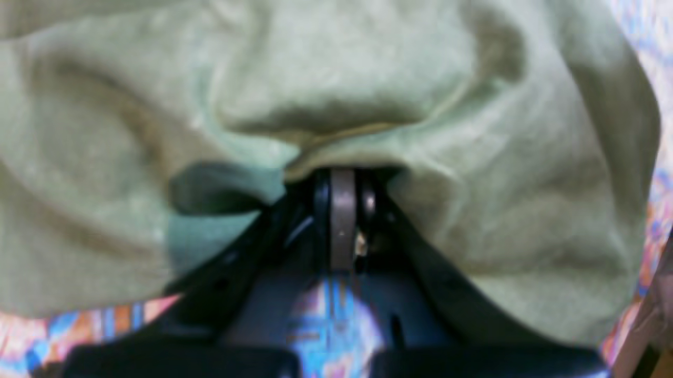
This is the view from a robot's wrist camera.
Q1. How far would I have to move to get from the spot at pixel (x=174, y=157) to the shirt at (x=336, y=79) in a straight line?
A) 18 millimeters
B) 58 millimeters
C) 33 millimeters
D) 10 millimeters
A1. B

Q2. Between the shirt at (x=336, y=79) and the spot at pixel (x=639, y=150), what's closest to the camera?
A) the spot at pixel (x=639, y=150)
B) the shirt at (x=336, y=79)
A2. B

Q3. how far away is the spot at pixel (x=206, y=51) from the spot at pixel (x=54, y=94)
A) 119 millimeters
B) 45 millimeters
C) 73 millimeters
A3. B

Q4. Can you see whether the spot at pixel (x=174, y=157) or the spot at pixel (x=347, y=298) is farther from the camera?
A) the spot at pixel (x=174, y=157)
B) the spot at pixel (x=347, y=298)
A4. B

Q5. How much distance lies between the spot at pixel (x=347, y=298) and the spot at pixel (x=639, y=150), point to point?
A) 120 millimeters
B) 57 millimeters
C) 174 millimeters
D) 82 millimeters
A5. C

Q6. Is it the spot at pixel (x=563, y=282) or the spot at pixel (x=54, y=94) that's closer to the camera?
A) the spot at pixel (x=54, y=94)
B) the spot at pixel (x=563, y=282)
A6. A

